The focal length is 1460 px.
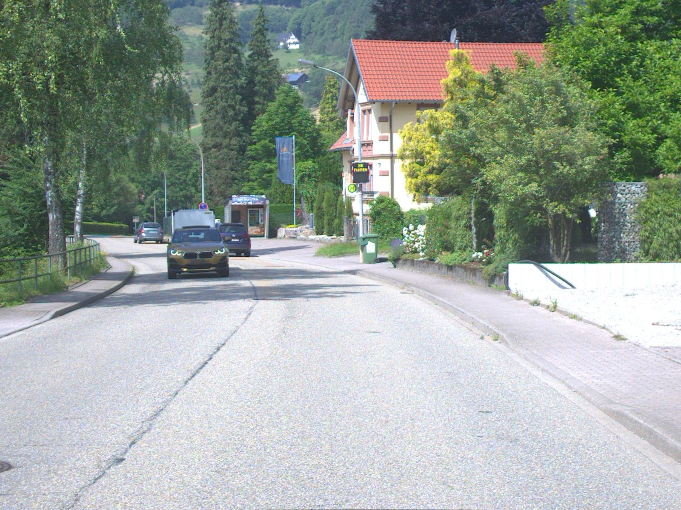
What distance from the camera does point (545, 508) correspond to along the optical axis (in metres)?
8.11

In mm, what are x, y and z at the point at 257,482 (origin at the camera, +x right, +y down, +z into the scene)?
(-491, 1344, 8685)

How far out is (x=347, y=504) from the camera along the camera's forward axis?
26.7 feet

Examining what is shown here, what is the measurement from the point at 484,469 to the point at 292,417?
2735 mm

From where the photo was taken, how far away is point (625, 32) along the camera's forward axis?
38.5 meters

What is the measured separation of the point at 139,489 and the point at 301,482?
0.97 m

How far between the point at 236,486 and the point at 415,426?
9.33 ft

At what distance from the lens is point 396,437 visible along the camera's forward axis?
35.2 ft

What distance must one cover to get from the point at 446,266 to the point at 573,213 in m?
10.6

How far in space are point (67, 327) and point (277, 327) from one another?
355cm

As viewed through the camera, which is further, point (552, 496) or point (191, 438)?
point (191, 438)

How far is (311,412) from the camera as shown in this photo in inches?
478

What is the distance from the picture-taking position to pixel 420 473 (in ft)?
30.0

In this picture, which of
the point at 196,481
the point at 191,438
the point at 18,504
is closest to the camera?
the point at 18,504

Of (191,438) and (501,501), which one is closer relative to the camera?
(501,501)

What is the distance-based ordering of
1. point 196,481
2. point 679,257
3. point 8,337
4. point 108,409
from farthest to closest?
point 679,257 > point 8,337 > point 108,409 > point 196,481

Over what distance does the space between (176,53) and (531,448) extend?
2990cm

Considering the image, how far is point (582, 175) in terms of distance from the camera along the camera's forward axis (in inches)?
1163

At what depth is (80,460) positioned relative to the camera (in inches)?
379

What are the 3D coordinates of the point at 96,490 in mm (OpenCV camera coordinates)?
(-1410, 1357, 8458)

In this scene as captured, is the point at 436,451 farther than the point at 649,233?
No

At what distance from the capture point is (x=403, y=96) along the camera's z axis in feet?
261

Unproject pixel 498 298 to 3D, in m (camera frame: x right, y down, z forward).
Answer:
(2.97, 0.81, 27.42)
